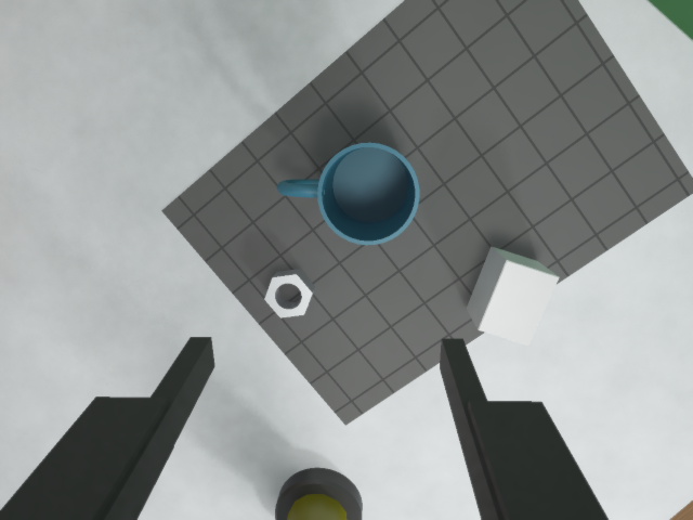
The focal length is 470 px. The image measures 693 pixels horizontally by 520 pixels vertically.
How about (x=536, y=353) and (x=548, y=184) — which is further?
(x=536, y=353)

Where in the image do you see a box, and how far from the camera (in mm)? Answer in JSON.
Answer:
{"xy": [511, 296], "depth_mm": 380}

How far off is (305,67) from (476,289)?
0.244 meters

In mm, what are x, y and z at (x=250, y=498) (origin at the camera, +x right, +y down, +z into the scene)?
(-102, 255, 506)

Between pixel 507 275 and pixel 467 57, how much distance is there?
0.182 metres

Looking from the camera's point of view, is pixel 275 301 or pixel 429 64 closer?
pixel 429 64

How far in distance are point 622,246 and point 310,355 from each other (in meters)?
0.301

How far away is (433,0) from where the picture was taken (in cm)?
38.2

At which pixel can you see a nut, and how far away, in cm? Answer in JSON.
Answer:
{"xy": [285, 304], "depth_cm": 44.0}

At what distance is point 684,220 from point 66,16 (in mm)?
559

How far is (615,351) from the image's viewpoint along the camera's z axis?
1.449 feet

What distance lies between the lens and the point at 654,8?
0.374m

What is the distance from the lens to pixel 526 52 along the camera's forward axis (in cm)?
38.7

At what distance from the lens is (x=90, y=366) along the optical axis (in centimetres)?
48.2

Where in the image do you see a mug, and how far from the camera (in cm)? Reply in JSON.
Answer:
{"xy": [363, 193], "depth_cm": 41.8}

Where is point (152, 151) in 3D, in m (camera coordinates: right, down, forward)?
(-0.175, -0.098, 0.426)

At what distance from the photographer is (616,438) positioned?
0.462 metres

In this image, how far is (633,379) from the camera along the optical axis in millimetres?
447

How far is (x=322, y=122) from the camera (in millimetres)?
410

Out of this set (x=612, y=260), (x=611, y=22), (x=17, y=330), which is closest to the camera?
(x=611, y=22)
